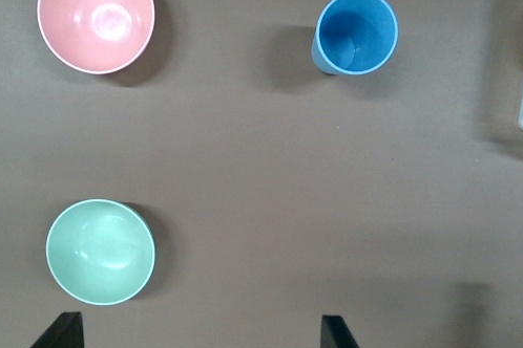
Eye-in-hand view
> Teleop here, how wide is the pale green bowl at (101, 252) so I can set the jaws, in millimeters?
Somewhere near 134 millimeters.
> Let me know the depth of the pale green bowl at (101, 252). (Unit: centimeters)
I'd say 54.6 centimeters.
